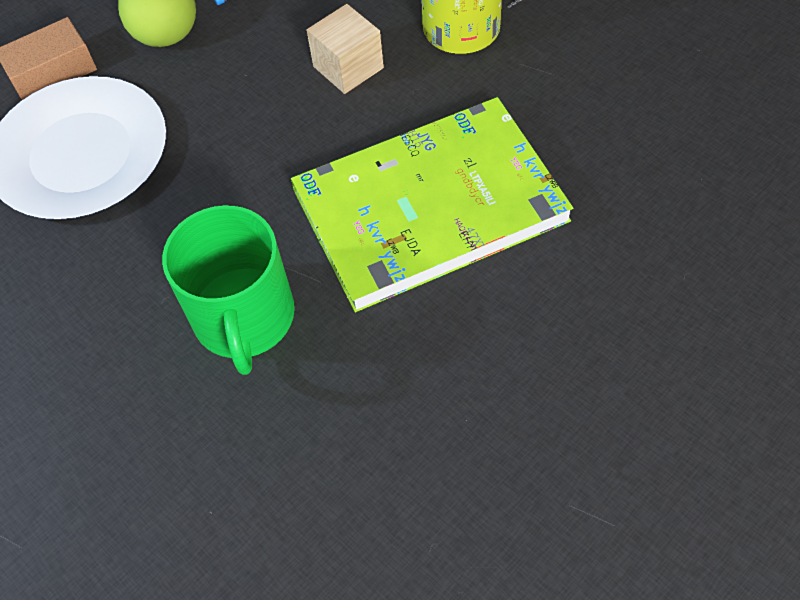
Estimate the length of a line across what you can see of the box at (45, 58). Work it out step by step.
True span ≈ 7.7 cm
Edge pixels: (8, 76), (83, 42)
Span in pixels = √((83 − 8)² + (76 − 42)²) = 82 px
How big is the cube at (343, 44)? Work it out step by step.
True span ≈ 6.9 cm
Edge pixels: (325, 17), (366, 78)
Span in pixels = √((366 − 325)² + (78 − 17)²) = 73 px
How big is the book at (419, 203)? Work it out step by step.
True span ≈ 20.8 cm
Edge pixels: (321, 245), (536, 155)
Span in pixels = √((536 − 321)² + (245 − 155)²) = 233 px
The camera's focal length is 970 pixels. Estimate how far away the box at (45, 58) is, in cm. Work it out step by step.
Depth = focal length × true span ÷ span in pixels = 970 × 7.7 ÷ 82 = 91.1 cm
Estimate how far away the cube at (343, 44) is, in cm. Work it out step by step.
Depth = focal length × true span ÷ span in pixels = 970 × 6.9 ÷ 73 = 91.7 cm
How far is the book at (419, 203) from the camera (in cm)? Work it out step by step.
Depth = focal length × true span ÷ span in pixels = 970 × 20.8 ÷ 233 = 86.6 cm
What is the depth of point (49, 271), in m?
0.85
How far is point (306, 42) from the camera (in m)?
0.97
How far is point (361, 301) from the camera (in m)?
0.81
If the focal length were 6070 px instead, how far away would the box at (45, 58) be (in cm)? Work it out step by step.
Depth = focal length × true span ÷ span in pixels = 6070 × 7.7 ÷ 82 = 570.0 cm
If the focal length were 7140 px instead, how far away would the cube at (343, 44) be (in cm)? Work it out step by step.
Depth = focal length × true span ÷ span in pixels = 7140 × 6.9 ÷ 73 = 674.9 cm
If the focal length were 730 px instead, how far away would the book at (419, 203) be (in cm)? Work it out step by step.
Depth = focal length × true span ÷ span in pixels = 730 × 20.8 ÷ 233 = 65.2 cm
